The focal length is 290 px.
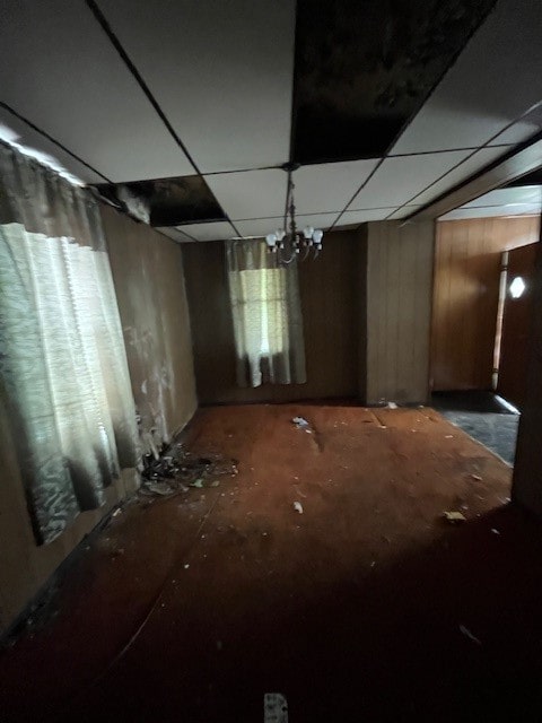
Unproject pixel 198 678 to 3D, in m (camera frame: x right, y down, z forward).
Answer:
(-0.29, 1.27, 1.18)

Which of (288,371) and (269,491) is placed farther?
(288,371)

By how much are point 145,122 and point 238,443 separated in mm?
2735

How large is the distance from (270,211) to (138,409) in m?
2.20

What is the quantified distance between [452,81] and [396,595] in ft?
7.67

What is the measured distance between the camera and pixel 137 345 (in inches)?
105

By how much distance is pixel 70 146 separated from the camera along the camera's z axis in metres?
1.51

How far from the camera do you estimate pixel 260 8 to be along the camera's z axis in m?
0.88

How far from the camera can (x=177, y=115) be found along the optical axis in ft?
4.36

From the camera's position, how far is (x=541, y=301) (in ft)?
5.84

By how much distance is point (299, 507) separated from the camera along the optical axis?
2.14 metres

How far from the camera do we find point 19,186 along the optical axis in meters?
1.47

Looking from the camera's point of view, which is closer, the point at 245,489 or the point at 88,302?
the point at 88,302

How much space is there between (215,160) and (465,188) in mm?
2026

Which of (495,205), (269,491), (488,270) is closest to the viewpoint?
(269,491)

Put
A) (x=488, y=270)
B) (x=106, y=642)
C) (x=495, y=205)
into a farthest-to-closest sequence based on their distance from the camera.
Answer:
(x=488, y=270)
(x=495, y=205)
(x=106, y=642)

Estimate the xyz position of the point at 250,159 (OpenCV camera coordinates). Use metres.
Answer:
(-0.13, -1.21, 1.77)

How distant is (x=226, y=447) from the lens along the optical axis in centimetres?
313

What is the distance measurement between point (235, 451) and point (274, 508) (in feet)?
3.26

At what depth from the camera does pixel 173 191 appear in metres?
2.36

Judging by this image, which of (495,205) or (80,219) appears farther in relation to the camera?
(495,205)

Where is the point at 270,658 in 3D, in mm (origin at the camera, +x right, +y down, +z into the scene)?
(-2, 1240, 1229)

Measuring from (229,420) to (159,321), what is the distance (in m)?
1.54
